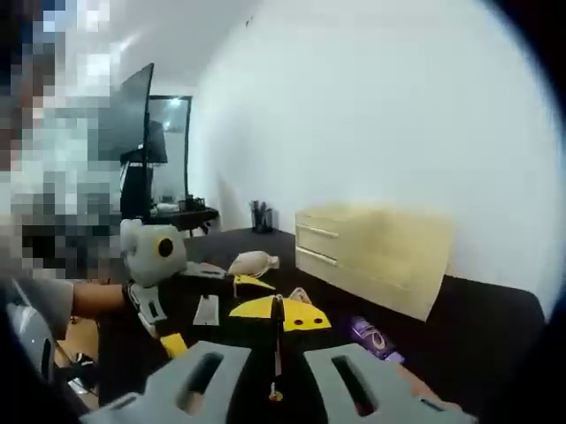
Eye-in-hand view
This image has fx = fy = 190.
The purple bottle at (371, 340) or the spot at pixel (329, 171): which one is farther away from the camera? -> spot at pixel (329, 171)
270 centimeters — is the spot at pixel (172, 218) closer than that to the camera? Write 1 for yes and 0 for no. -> 1
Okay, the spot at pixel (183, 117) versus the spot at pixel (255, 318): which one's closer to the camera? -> spot at pixel (255, 318)
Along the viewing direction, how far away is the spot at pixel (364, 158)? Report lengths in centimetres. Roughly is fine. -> 50
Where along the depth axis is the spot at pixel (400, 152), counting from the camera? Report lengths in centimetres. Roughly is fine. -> 41
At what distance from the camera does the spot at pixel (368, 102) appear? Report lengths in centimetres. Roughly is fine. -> 45
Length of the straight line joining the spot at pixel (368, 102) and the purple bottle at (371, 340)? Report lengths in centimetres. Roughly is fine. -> 59
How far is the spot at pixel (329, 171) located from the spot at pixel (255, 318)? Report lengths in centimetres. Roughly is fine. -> 59
